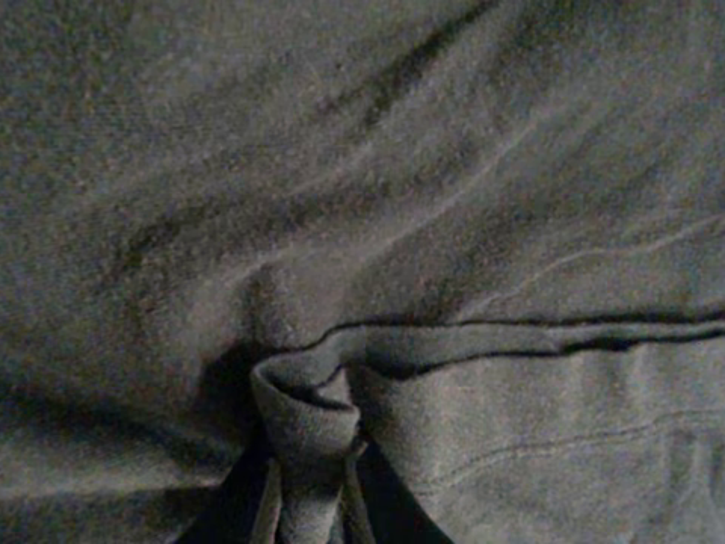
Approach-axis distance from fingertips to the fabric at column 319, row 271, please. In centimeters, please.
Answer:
1.1
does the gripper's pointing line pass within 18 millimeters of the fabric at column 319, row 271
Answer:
Nope
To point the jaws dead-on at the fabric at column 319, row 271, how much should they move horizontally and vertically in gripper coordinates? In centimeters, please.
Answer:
right 0.1, then up 3.3
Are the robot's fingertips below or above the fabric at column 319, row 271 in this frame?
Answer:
Below
